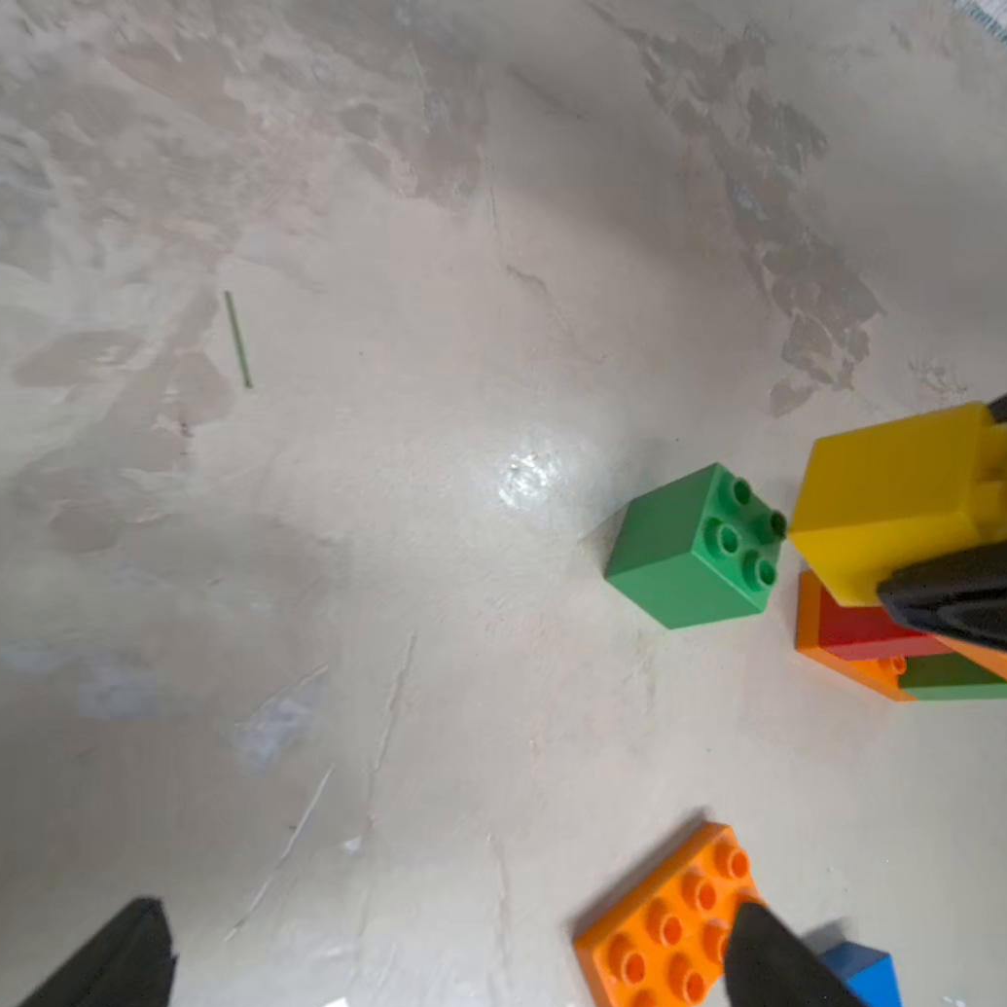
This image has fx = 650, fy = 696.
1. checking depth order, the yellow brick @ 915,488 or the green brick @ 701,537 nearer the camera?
the yellow brick
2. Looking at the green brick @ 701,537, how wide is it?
4.8 cm
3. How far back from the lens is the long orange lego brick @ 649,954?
18.2 cm
